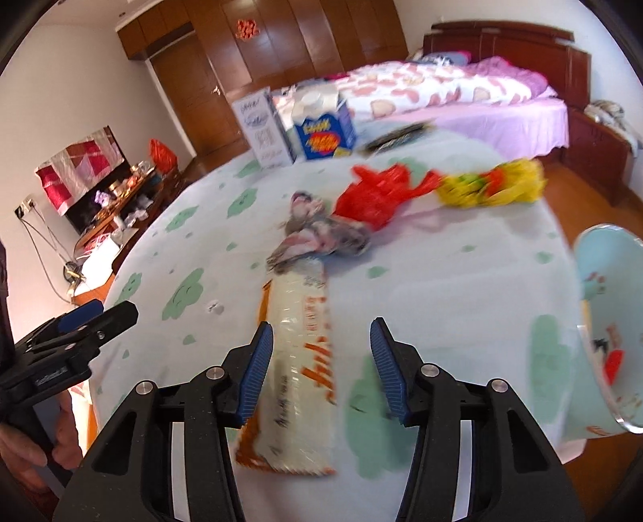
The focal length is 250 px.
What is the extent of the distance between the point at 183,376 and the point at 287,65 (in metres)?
3.500

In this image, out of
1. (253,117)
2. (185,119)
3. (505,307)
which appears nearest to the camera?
(505,307)

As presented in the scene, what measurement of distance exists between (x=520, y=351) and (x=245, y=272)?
0.224 meters

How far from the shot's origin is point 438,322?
0.434ft

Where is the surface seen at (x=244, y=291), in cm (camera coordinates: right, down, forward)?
(-6.3, 2.4, 20.7)

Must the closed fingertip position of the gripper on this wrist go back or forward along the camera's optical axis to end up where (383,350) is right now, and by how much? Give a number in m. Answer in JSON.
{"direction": "back", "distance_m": 0.037}

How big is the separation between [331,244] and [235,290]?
0.321 ft

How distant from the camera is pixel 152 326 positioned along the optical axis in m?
0.208

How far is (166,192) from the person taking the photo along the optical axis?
168.2 centimetres

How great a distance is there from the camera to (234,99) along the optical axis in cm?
263.1

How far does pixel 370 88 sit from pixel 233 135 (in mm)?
3083

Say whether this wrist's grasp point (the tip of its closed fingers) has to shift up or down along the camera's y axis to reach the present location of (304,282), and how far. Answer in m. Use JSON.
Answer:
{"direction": "up", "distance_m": 0.024}

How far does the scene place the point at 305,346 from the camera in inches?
5.34

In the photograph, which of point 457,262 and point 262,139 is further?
point 262,139

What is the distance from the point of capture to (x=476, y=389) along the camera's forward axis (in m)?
0.064

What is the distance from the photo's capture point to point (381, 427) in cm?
10.1

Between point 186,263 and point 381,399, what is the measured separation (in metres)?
0.257

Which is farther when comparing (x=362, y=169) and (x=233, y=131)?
(x=233, y=131)

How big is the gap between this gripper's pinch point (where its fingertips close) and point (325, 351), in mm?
15

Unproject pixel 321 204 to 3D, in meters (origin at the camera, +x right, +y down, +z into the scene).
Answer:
(0.003, -0.054, 0.221)

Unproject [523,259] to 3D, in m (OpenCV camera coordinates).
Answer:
(0.146, -0.003, 0.132)

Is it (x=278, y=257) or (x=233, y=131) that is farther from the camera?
(x=233, y=131)

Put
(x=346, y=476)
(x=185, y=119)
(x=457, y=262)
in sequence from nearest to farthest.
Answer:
(x=346, y=476), (x=457, y=262), (x=185, y=119)

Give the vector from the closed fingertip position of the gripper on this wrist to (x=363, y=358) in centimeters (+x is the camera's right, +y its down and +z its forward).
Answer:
(2.5, 1.8, 0.4)

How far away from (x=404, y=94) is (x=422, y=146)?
2.655 ft

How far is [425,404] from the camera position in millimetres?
61

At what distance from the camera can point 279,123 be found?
329mm
